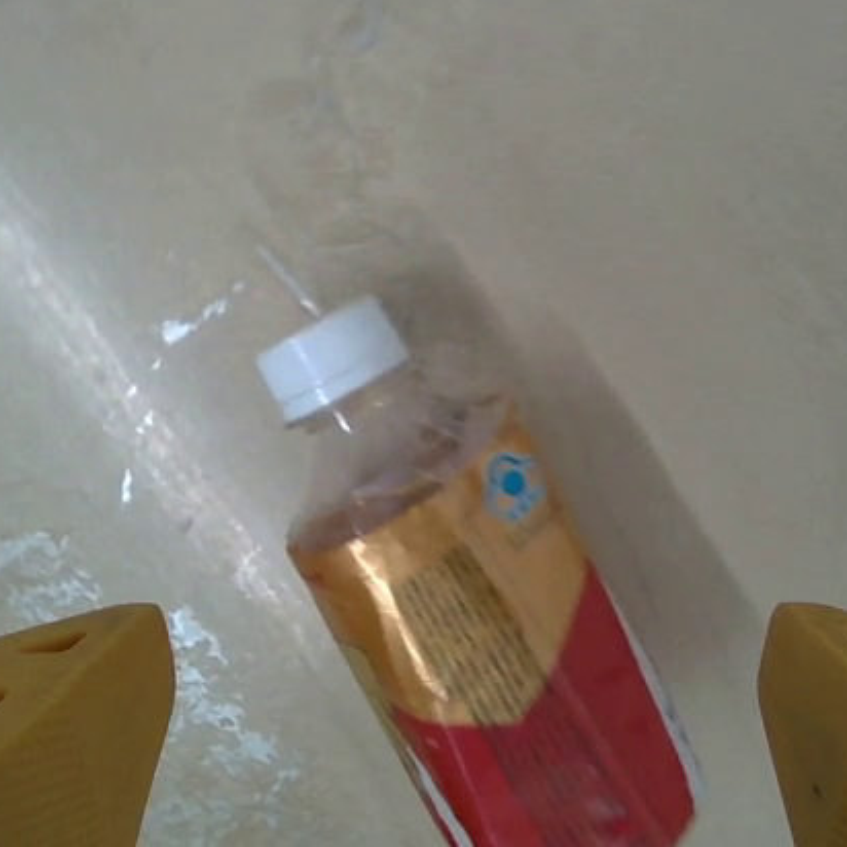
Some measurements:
<question>To line up with the white cap at (344, 352), should the gripper head left or head right?</question>
<answer>Left.</answer>
<question>how far and which way, in camera directions (left/right, up/down, forward/back), is the white cap at (344, 352) from the bottle at (434, 547)? A rough figure will do.</question>
<answer>2cm left, 4cm up and 1cm forward.</answer>
